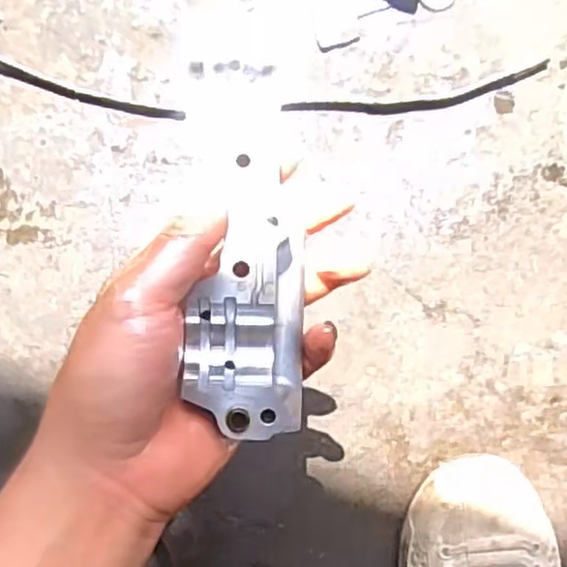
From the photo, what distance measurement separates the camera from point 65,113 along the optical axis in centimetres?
48.6

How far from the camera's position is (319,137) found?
0.48m

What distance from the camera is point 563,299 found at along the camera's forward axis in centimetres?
48.0

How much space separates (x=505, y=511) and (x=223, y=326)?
269 mm

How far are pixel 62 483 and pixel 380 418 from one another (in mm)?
284

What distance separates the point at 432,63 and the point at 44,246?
0.975ft

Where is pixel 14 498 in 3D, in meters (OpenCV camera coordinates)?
(-0.099, 0.079, 0.242)

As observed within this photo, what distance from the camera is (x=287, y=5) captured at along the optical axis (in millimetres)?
483

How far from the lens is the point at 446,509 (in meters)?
0.43

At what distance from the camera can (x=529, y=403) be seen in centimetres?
47.9

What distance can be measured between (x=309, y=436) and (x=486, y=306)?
15.4 centimetres

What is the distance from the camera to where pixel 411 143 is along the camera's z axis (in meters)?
0.48

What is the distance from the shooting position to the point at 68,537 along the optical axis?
0.23 meters

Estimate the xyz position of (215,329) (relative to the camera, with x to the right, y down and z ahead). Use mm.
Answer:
(-28, 19, 275)

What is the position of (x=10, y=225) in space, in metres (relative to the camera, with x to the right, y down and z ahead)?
(-0.194, -0.040, 0.485)

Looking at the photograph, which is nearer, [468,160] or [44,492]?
[44,492]

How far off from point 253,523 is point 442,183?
0.900 ft

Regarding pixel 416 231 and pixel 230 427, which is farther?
pixel 416 231

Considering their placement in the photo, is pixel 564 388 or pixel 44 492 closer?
pixel 44 492

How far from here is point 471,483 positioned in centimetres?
43.9
